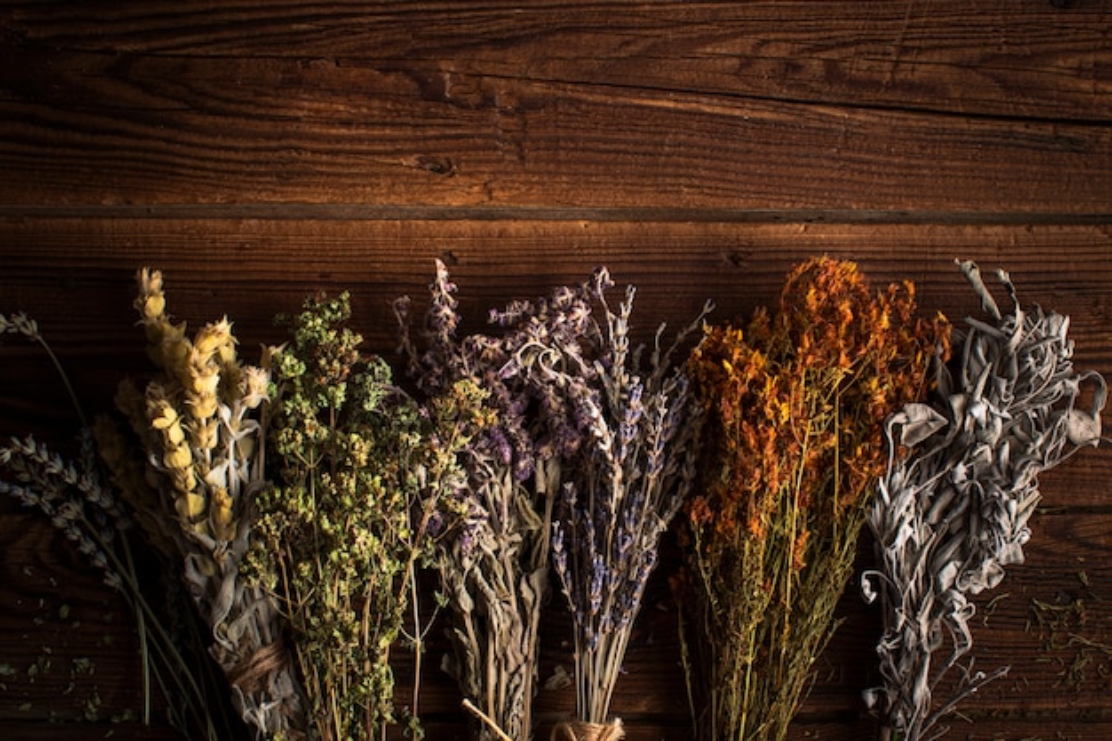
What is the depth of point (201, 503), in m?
0.79
